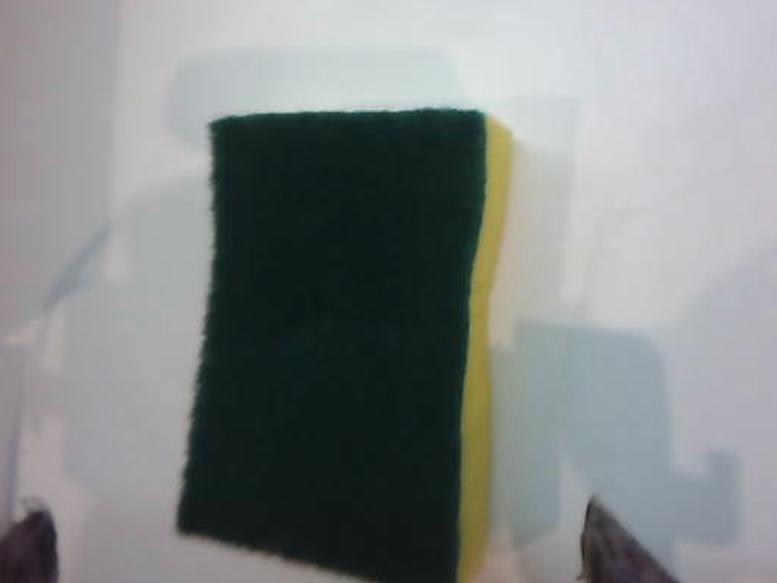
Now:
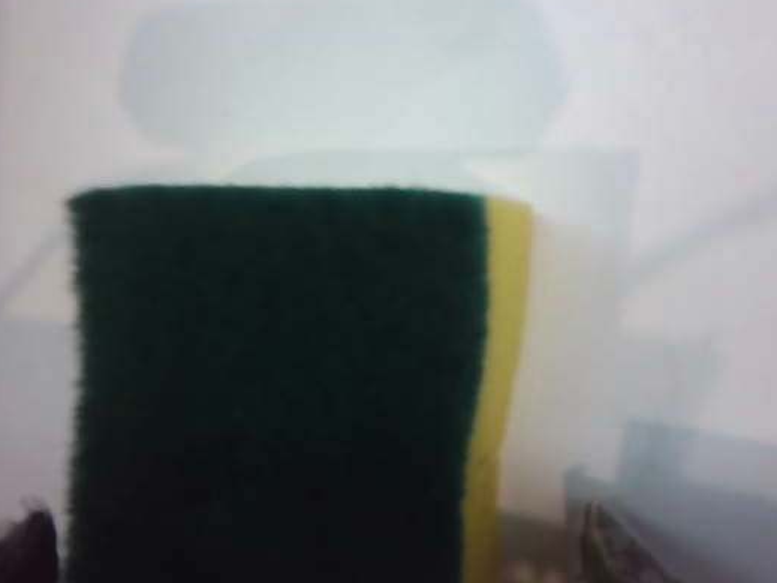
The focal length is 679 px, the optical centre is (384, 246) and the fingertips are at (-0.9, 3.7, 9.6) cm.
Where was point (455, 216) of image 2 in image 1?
[467, 126]
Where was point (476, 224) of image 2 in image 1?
[480, 130]
